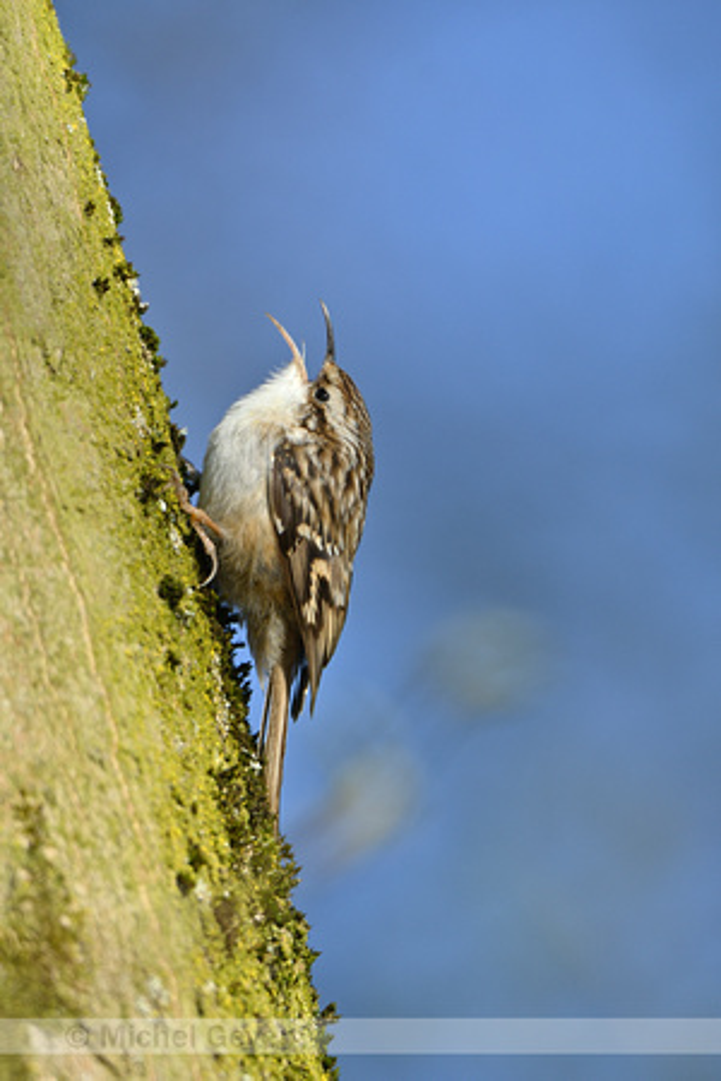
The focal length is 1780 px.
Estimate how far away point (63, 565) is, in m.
0.288
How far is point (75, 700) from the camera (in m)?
0.280
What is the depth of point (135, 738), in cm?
28.9
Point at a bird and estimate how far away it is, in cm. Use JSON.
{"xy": [287, 529], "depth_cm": 41.5}
